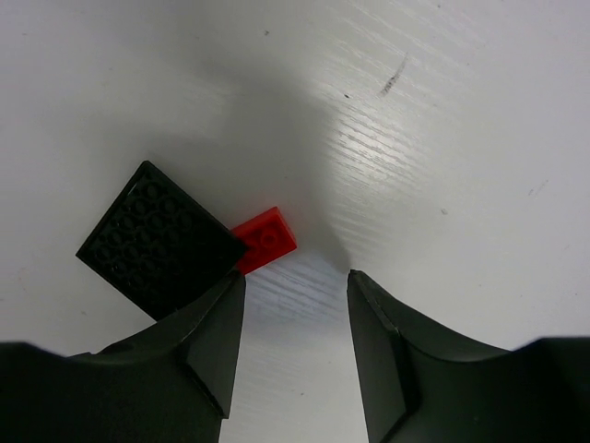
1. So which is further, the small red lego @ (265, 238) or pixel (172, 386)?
small red lego @ (265, 238)
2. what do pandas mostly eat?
bamboo
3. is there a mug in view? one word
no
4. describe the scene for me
Two toy building bricks, a dark studded one and a red one, sit close together on a pale surface with a few small marks and scuffs. The red one is partly hidden by the dark one. Two dark gripper fingers come in from the bottom of the view, and a soft shadow falls across the surface.
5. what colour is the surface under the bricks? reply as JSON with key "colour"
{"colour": "white"}
